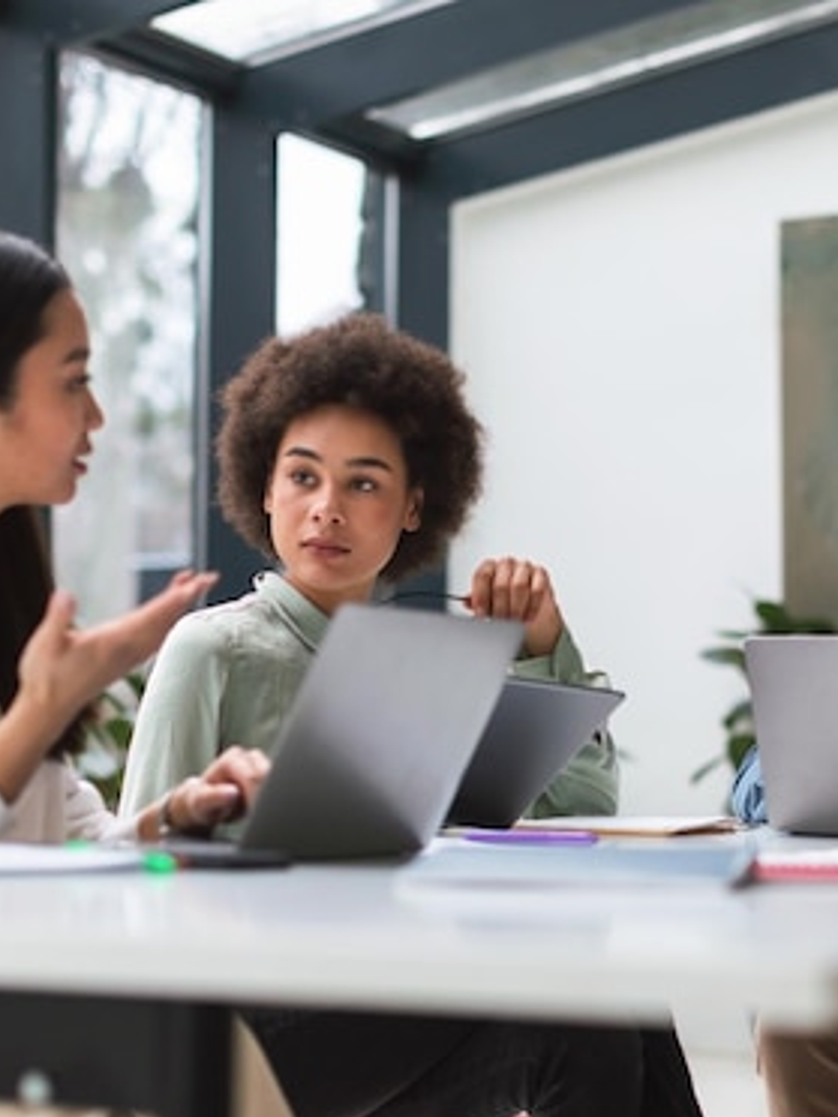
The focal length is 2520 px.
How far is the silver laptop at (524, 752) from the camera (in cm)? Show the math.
Endpoints: (447, 824), (621, 693)
Actual size ≈ 20.1 cm
Apparent size = sqrt((621 - 447)^2 + (824 - 693)^2) = 218 px
Distance from the camera = focal length * actual size / apparent size = 2520 * 20.1 / 218 = 232.3 cm
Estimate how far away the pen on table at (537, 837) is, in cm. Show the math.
Endpoints: (461, 836), (599, 839)
Actual size ≈ 12.1 cm
Apparent size = sqrt((599 - 461)^2 + (839 - 836)^2) = 138 px
Distance from the camera = focal length * actual size / apparent size = 2520 * 12.1 / 138 = 221.0 cm
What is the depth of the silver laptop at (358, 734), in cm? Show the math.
Endpoints: (237, 856), (518, 629)
Actual size ≈ 26.3 cm
Apparent size = sqrt((518 - 237)^2 + (856 - 629)^2) = 361 px
Distance from the camera = focal length * actual size / apparent size = 2520 * 26.3 / 361 = 183.6 cm
